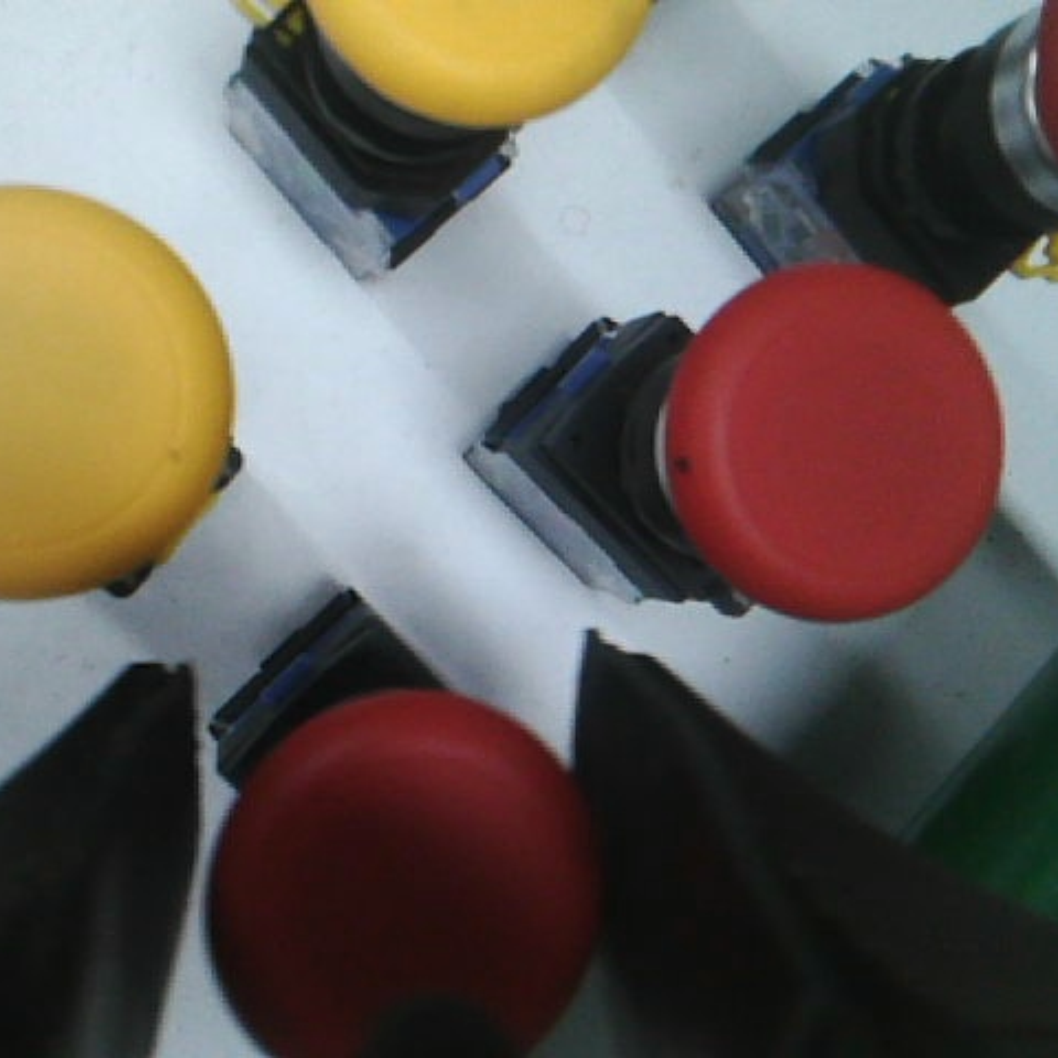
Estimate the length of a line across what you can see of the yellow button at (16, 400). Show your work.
Real span ≈ 3.7 cm
Edge pixels: (16, 188), (16, 596)
Span in pixels = 596 − 188 = 408 px
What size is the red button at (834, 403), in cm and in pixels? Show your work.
Real span ≈ 3.7 cm
Edge pixels: (834, 265), (834, 618)
Span in pixels = 618 − 265 = 353 px
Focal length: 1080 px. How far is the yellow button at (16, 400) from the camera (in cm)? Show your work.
Distance from the camera = focal length × real span ÷ span in pixels = 1080 × 3.7 ÷ 408 = 9.8 cm
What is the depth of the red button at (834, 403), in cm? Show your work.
Distance from the camera = focal length × real span ÷ span in pixels = 1080 × 3.7 ÷ 353 = 11.3 cm
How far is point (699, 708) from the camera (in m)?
0.107
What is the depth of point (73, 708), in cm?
17.0
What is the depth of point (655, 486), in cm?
12.9
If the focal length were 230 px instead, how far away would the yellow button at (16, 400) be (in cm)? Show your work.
Distance from the camera = focal length × real span ÷ span in pixels = 230 × 3.7 ÷ 408 = 2.1 cm
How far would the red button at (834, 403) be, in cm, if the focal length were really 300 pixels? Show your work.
Distance from the camera = focal length × real span ÷ span in pixels = 300 × 3.7 ÷ 353 = 3.1 cm
